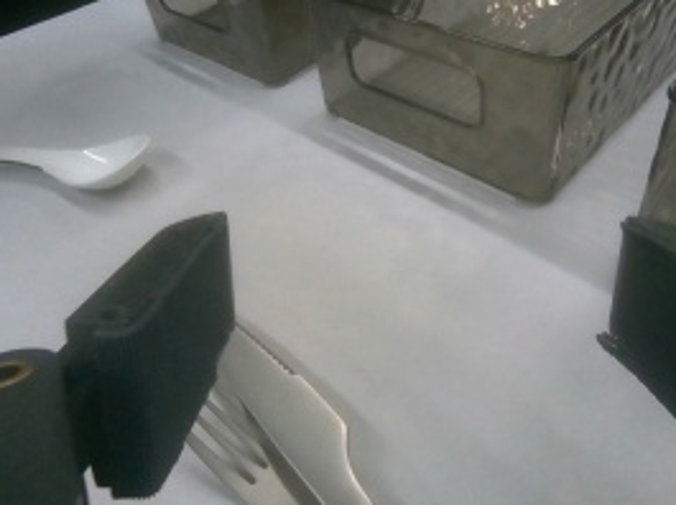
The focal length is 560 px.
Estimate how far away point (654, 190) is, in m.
0.207
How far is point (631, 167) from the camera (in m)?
0.276
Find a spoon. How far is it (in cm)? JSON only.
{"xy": [95, 167], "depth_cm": 30.4}
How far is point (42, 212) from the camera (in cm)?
29.3
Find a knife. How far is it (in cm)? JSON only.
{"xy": [302, 424], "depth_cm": 17.9}
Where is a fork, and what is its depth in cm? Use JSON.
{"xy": [230, 445], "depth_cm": 18.7}
